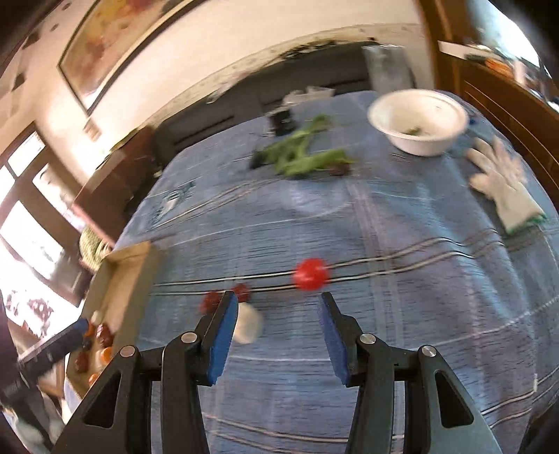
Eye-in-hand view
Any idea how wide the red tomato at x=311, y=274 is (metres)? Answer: The real-world width of the red tomato at x=311, y=274 is close to 0.033 m.
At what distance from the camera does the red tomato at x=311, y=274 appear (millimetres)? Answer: From the lens, the red tomato at x=311, y=274 is about 185 mm away.
